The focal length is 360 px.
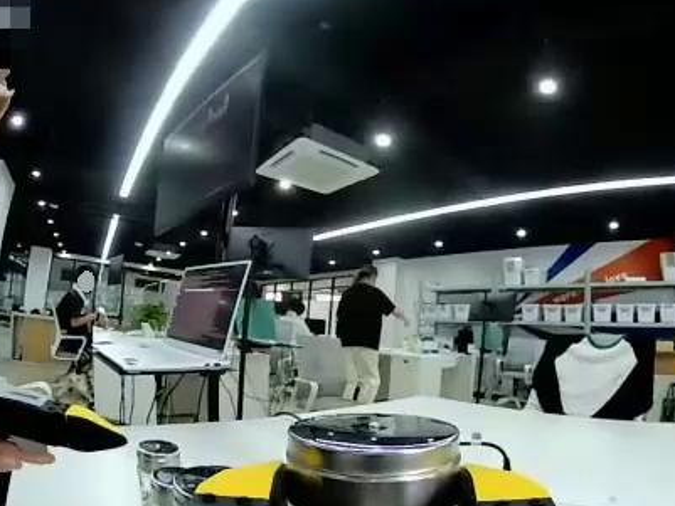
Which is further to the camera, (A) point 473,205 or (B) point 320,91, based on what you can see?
(A) point 473,205

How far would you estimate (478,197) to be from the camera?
4294mm

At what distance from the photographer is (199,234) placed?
18.254 ft

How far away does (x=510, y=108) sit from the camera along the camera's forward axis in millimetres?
2698

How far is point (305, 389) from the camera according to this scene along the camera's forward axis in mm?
2310

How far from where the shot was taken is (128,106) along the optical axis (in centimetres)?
286.4

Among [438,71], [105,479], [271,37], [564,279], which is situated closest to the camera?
[105,479]

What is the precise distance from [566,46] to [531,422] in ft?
8.227

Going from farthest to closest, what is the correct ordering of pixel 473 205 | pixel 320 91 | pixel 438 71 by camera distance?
pixel 473 205, pixel 320 91, pixel 438 71

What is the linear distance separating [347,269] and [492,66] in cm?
420.0

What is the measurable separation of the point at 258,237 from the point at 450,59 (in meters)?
1.904

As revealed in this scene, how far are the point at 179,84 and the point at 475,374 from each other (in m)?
4.314

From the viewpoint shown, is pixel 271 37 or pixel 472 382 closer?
pixel 271 37

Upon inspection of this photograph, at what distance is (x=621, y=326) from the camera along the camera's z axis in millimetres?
3377

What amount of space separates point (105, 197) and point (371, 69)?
448.9 centimetres

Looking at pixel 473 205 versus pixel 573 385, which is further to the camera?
pixel 473 205

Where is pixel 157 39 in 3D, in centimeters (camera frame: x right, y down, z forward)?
(-140.3, -169.4, 212.0)

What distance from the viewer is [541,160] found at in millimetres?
3328

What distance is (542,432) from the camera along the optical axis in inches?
25.28

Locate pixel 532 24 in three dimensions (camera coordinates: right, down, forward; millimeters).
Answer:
(1227, -1621, 1766)

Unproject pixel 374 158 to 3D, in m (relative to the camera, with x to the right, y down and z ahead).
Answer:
(0.395, -1.067, 3.889)

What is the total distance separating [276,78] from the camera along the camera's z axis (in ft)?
8.930

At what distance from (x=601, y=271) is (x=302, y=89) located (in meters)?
4.484
